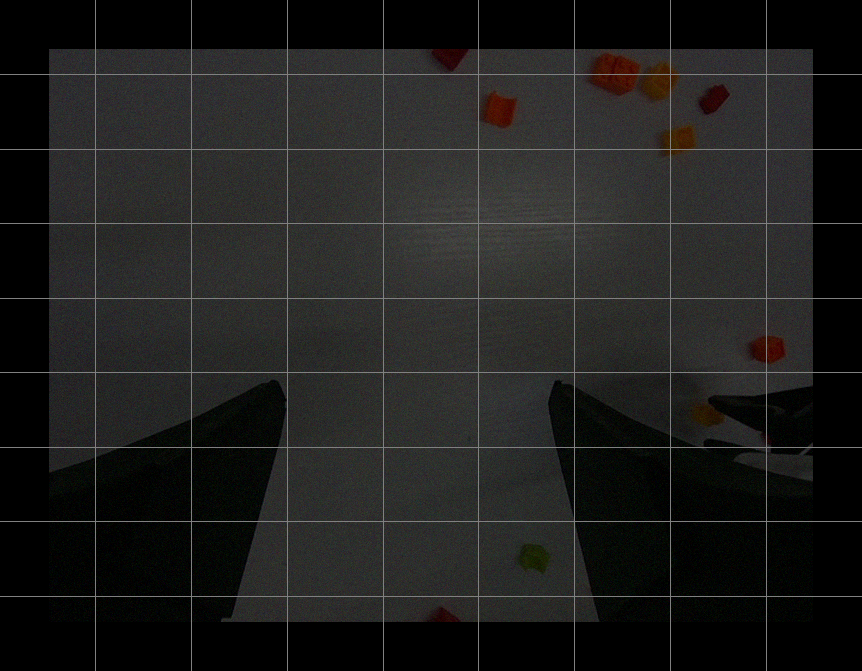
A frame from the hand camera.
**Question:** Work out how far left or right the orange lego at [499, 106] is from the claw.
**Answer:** Right: 0.047 metres

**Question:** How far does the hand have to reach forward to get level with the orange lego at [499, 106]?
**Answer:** About 0.201 metres

